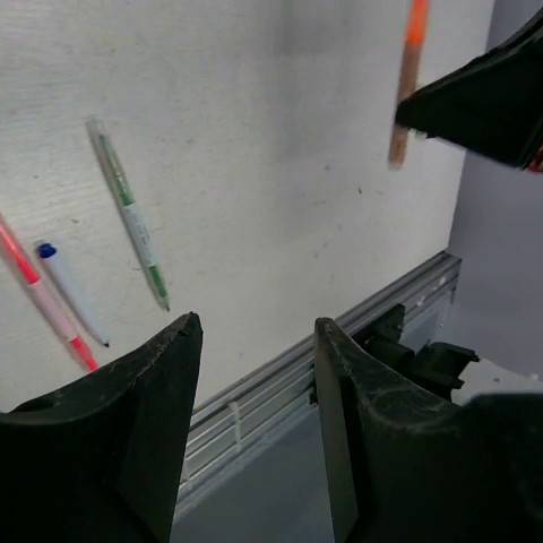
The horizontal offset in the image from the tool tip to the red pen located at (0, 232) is 14.0 cm left.
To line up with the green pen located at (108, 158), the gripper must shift left.
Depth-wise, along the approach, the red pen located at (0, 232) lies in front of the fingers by 8.3 cm.
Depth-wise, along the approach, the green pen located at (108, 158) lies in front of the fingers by 13.9 cm.
